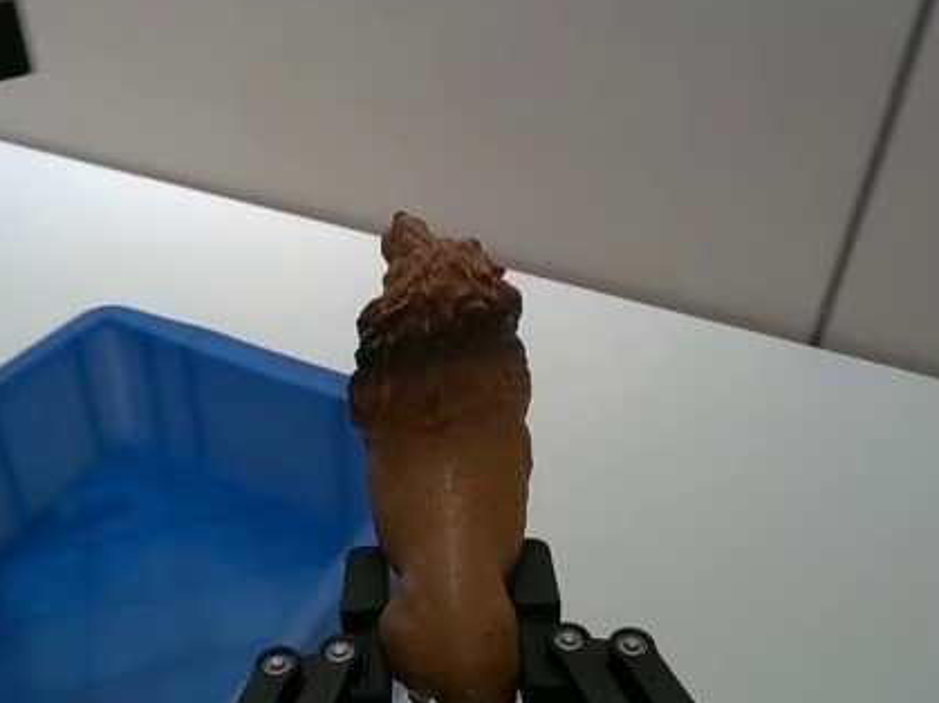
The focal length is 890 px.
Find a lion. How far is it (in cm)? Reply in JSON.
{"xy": [447, 442], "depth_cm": 15.7}
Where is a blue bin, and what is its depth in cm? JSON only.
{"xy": [48, 462], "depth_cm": 37.2}
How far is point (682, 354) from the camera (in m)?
0.494
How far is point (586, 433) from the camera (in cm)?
43.8
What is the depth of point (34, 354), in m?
0.357
